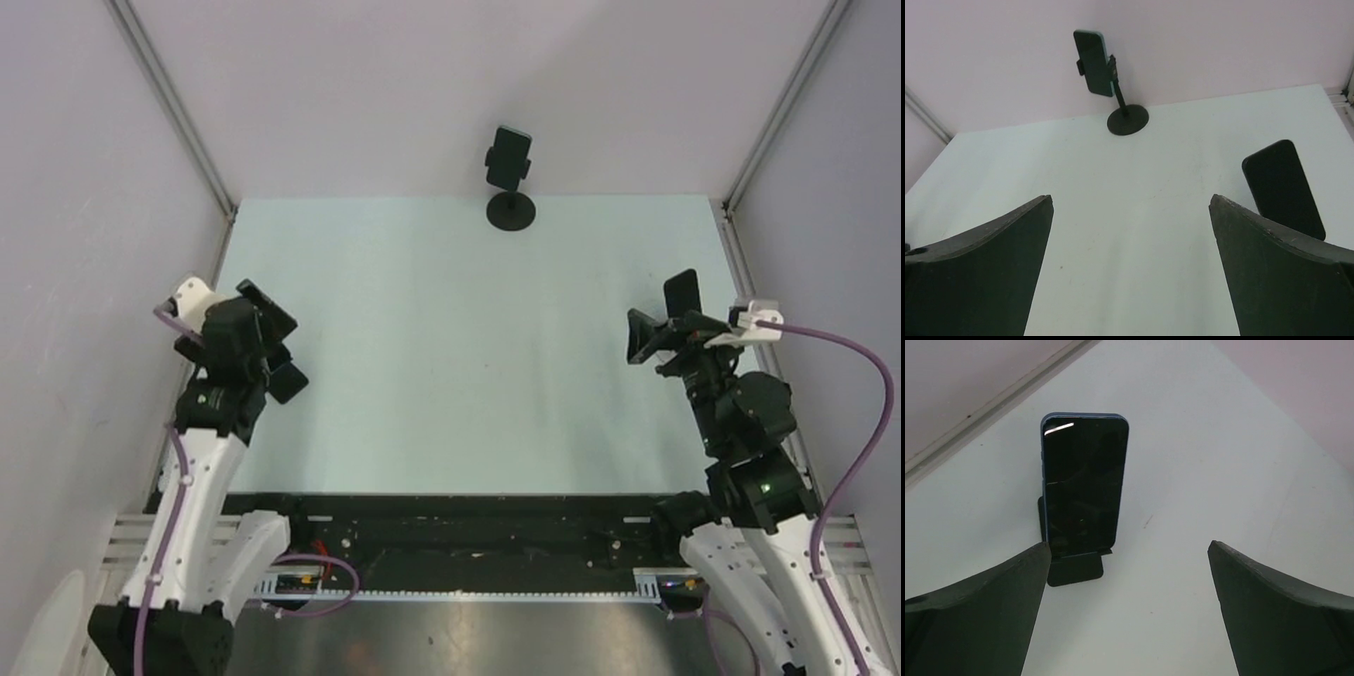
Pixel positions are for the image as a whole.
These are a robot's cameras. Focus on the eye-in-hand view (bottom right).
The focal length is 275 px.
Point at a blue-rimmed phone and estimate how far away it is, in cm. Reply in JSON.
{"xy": [1085, 482], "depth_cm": 24.8}
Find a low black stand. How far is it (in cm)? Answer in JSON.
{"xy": [1074, 568], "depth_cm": 34.2}
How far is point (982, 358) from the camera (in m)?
0.34
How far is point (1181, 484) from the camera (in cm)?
43.3
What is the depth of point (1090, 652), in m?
0.33
